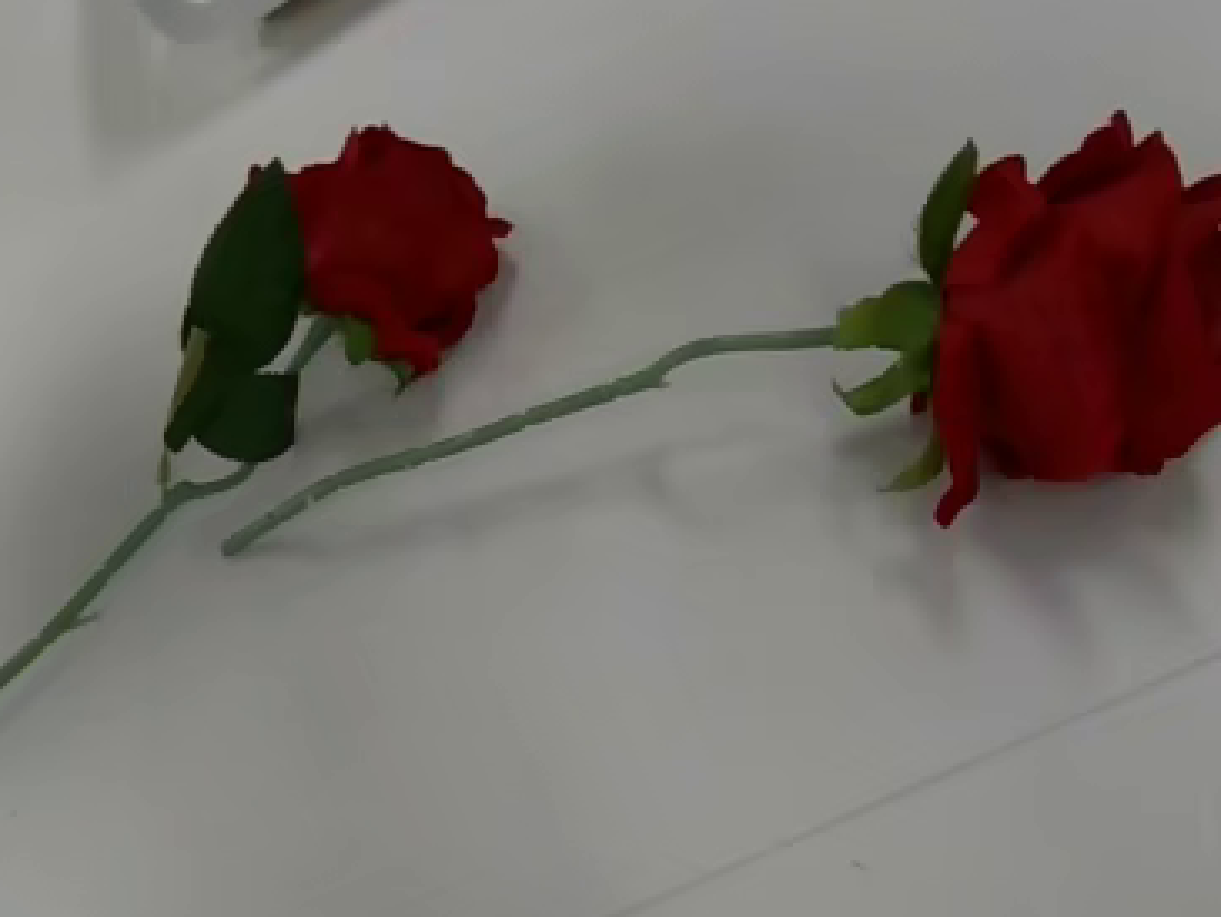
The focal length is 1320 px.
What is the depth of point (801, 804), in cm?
31.3
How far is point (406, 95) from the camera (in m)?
0.53
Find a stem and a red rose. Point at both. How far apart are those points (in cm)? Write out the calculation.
Stem: at (664, 369), depth: about 37.2 cm
Red rose: at (403, 242), depth: about 41.6 cm
Gap across the image: about 8.9 cm
Depth gap = 41.6 - 37.2 = 4.4 cm
Distance = sqrt(gap across the image^2 + depth gap^2) = sqrt(8.9^2 + 4.4^2) = 9.9 cm
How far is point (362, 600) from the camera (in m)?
0.41
